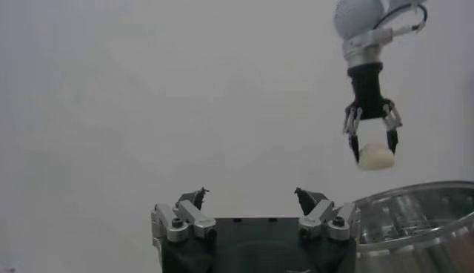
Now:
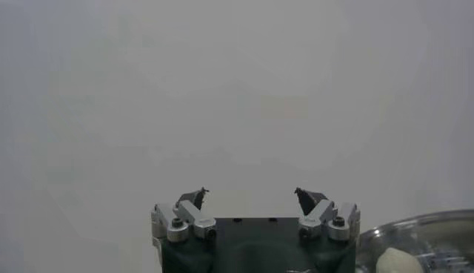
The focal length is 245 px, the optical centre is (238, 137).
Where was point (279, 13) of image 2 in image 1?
out of view
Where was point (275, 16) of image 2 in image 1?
out of view
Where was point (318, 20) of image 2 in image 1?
out of view
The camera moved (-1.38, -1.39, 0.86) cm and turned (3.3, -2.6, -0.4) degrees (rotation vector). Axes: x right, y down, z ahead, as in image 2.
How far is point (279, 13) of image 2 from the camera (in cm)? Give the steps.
In image 1: out of view, so can't triangulate
Depth ≈ 58.9 cm
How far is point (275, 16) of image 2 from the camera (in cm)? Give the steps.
In image 1: out of view, so can't triangulate
Depth ≈ 58.9 cm
